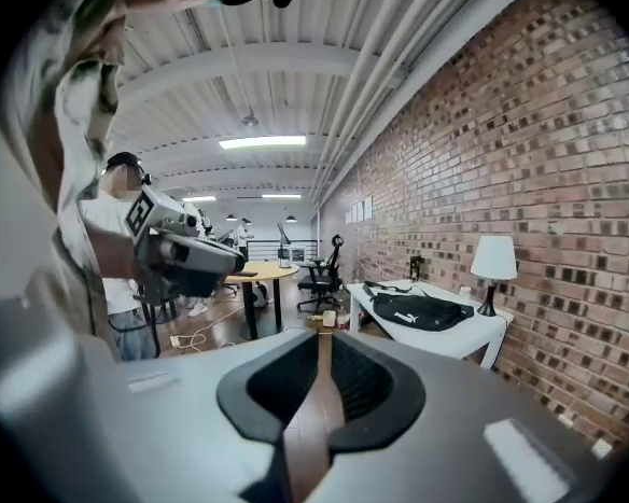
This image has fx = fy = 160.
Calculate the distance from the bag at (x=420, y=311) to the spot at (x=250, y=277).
My estimate is 1.32 meters.
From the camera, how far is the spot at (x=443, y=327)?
About 0.46 meters.
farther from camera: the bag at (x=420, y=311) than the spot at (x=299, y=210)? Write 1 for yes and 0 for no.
0
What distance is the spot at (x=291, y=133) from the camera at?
Approximately 2.60 meters.
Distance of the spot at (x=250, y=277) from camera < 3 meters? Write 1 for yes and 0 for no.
1
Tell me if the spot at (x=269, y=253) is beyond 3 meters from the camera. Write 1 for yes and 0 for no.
1
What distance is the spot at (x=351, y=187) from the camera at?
2.79 meters, roughly.
